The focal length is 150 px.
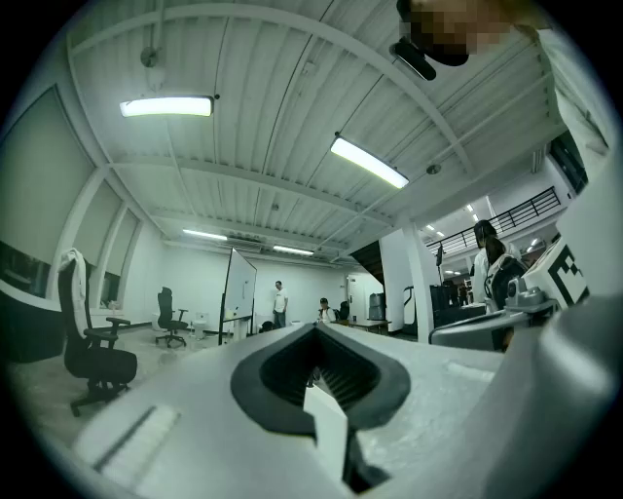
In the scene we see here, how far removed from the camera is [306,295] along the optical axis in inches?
190.22

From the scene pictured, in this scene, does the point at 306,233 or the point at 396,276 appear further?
the point at 306,233

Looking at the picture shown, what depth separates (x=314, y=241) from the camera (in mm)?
3990

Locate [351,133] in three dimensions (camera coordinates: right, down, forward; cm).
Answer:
(44.3, -135.0, 140.5)

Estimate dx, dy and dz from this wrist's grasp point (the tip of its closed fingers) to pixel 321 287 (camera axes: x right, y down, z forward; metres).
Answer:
(0.290, 1.267, 5.050)

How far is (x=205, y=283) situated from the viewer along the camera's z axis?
3633 millimetres

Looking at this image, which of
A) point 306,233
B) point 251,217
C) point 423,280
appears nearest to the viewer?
point 423,280

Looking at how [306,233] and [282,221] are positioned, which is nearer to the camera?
[282,221]

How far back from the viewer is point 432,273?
3.290 metres

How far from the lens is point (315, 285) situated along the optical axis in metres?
5.104

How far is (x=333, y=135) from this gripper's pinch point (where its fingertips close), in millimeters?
1953

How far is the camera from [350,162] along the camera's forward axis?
1804 millimetres

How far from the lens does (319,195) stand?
2310 mm

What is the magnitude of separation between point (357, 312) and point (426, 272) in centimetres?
323.8

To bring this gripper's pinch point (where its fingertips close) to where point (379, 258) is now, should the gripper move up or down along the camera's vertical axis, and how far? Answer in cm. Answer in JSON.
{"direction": "down", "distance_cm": 20.3}

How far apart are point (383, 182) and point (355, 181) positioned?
44.9cm

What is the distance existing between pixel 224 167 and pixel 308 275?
408.8 cm

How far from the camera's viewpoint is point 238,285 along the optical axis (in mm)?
1807

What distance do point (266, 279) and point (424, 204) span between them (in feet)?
14.928

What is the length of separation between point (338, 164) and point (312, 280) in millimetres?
3982

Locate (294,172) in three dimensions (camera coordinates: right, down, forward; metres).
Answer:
(-0.277, -1.145, 1.997)

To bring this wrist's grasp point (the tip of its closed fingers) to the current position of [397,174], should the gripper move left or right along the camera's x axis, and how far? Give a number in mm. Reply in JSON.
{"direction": "right", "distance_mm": 1040}

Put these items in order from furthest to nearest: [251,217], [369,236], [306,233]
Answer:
[306,233]
[369,236]
[251,217]

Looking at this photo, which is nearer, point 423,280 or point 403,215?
point 423,280

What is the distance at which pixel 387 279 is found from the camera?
3.175m

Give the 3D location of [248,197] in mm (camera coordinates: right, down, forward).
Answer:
(-1179, -964, 2475)

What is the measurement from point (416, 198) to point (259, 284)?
4.597m
